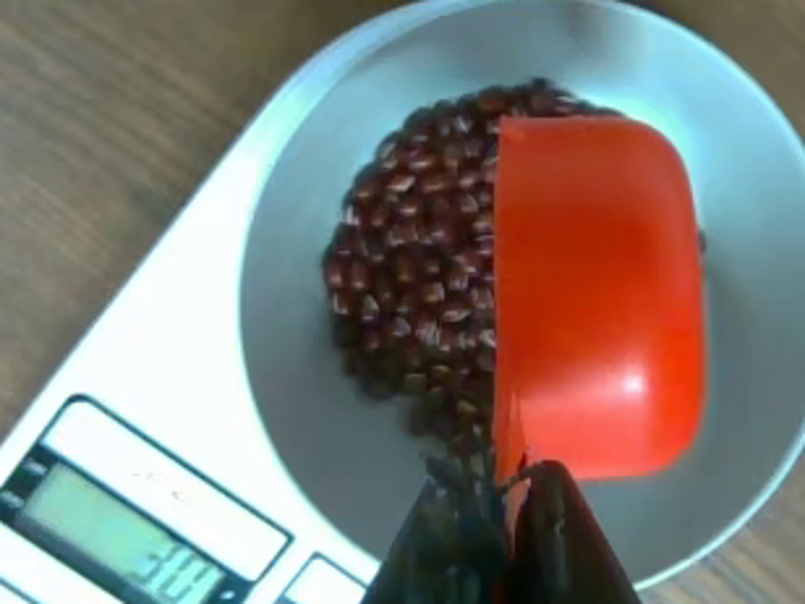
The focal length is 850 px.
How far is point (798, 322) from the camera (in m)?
0.18
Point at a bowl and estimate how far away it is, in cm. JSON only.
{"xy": [466, 40], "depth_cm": 17.5}
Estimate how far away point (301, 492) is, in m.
0.16
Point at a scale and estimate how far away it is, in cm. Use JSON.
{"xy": [137, 534], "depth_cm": 21.8}
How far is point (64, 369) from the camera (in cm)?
21.3
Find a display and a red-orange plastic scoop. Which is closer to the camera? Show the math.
Display: at (71, 508), depth ≈ 21.6 cm
Red-orange plastic scoop: at (602, 367), depth ≈ 11.7 cm
Depths: 11.7 < 21.6
Closer to the camera: red-orange plastic scoop
